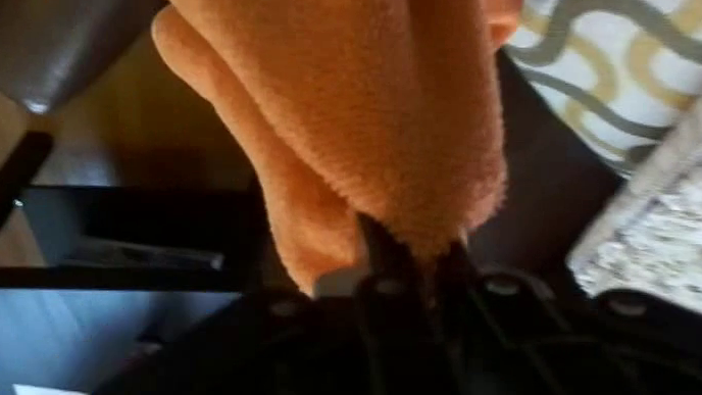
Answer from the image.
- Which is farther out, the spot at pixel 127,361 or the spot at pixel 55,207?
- Probably the spot at pixel 55,207.
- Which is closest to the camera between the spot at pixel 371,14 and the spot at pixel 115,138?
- Pretty sure it's the spot at pixel 371,14.
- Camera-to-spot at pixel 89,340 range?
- It's about 110.7 cm away.
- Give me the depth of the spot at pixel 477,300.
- Depth: 12.8 cm.
